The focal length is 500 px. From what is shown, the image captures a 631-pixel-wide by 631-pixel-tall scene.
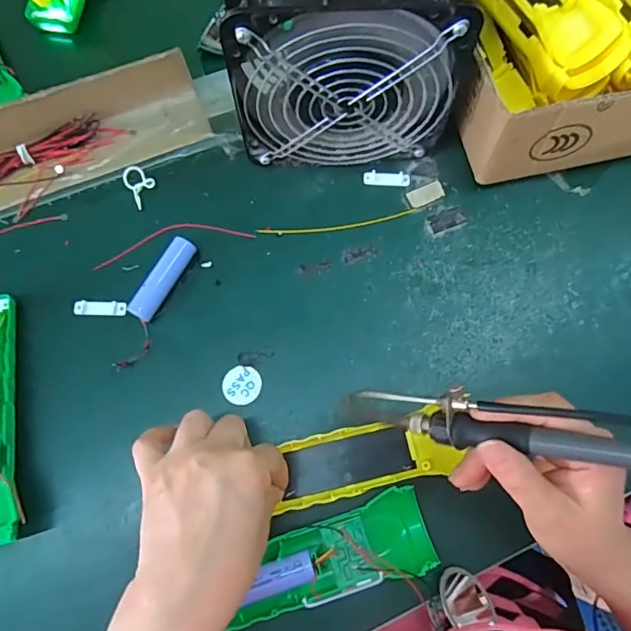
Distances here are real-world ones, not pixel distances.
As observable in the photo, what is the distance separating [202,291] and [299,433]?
128 mm

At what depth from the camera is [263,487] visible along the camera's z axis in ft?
0.885

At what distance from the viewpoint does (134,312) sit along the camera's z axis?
1.225ft

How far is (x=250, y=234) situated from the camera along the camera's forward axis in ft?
1.299

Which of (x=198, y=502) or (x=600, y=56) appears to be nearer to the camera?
(x=198, y=502)

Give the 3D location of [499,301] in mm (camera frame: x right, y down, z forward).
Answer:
(141, -11, 382)

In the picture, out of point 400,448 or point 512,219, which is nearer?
point 400,448

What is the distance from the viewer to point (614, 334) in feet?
1.228

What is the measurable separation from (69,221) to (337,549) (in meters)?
0.313

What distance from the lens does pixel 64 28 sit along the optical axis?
0.463 metres

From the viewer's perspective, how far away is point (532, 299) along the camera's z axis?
15.06 inches

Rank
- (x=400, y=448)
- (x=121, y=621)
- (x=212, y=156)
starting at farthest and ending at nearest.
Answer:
1. (x=212, y=156)
2. (x=400, y=448)
3. (x=121, y=621)

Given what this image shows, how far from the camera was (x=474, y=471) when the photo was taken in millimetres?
283

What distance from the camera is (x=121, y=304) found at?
15.02 inches

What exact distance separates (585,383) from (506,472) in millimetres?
151

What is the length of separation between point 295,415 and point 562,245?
249 millimetres

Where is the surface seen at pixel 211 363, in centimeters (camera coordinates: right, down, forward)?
(-7.5, 3.5, 37.2)

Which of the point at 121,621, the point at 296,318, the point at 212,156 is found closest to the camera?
the point at 121,621

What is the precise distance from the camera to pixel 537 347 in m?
0.372

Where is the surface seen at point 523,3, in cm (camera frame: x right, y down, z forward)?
(14.7, -22.1, 34.8)

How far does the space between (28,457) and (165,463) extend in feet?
0.419

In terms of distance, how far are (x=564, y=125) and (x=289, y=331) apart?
246 mm

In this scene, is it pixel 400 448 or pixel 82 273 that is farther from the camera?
pixel 82 273
